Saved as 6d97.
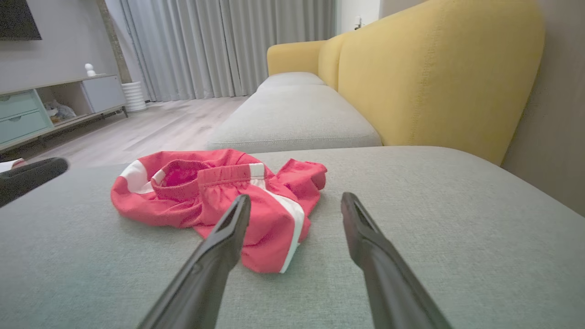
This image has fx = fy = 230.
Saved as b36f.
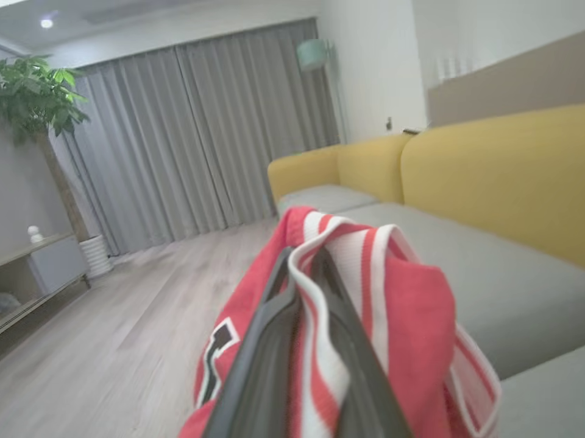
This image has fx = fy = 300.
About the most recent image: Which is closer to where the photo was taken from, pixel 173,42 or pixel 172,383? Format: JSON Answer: {"value": "pixel 172,383"}
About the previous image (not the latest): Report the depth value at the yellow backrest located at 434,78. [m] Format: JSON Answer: {"value_m": 0.529}
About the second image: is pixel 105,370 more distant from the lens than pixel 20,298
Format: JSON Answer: {"value": false}
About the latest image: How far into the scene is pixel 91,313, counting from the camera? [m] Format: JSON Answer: {"value_m": 2.007}
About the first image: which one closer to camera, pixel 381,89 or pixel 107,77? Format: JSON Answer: {"value": "pixel 381,89"}
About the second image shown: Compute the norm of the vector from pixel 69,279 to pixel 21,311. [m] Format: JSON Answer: {"value_m": 0.447}
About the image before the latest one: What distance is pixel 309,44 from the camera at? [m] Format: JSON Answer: {"value_m": 2.636}
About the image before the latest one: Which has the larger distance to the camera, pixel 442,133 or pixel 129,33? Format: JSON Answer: {"value": "pixel 129,33"}
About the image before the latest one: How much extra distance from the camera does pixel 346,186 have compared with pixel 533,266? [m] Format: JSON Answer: {"value_m": 0.122}
